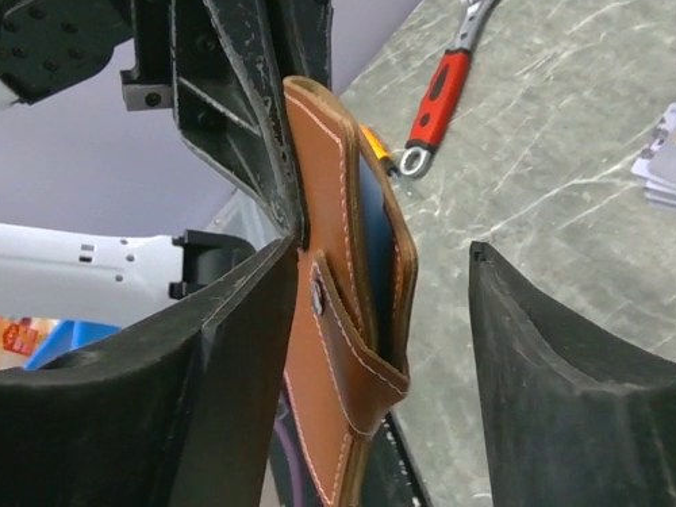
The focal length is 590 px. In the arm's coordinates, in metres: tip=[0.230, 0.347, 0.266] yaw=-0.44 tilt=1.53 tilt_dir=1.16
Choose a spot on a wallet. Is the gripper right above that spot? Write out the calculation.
Wallet: at (346, 364)
Where the gripper would land: (380, 253)
Gap right in the image ≈ -0.010 m
Gap up in the image ≈ -0.026 m
Image right, in the arm's axes = (cos(yaw), sin(yaw)) = (cos(-0.44), sin(-0.44)) = (0.905, -0.426)
Image up, in the arm's axes = (-sin(yaw), cos(yaw)) = (0.426, 0.905)
Move = gap right * image right + gap up * image up = -0.010 * (0.905, -0.426) + (-0.026) * (0.426, 0.905) = (-0.020, -0.019) m
New position = tip + move = (0.230, 0.347) + (-0.020, -0.019) = (0.210, 0.328) m
Length of the move = sqrt((-0.020)^2 + (-0.019)^2) = 0.028 m
Lined up (within 0.02 m)? 0.028 >= 0.02, so no
